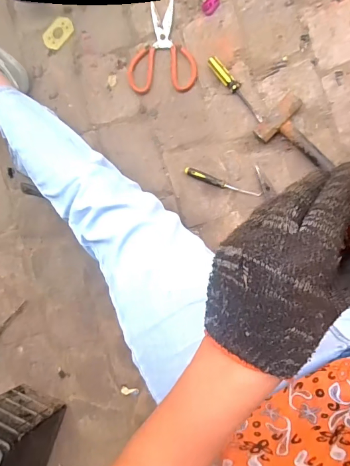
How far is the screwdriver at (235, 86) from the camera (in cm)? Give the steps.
Opposite edges: (208, 58), (262, 119)
True span parallel to the image plane ≈ 16.4 cm
Span in pixels = √((262 − 208)² + (119 − 58)²) = 81 px
Focal length ≈ 370 px
Depth = focal length × true span / span in pixels = 370 × 16.4 / 81 = 74.9 cm
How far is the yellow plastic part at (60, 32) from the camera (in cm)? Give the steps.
Opposite edges: (70, 19), (46, 47)
True span parallel to the image plane ≈ 8.0 cm
Span in pixels = √((70 − 46)² + (47 − 19)²) = 37 px
Depth = focal length × true span / span in pixels = 370 × 8.0 / 37 = 80.0 cm
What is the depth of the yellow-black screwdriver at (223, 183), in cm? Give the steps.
Opposite edges: (184, 169), (257, 196)
True span parallel to the image plane ≈ 15.9 cm
Span in pixels = √((257 − 184)² + (196 − 169)²) = 78 px
Depth = focal length × true span / span in pixels = 370 × 15.9 / 78 = 75.4 cm
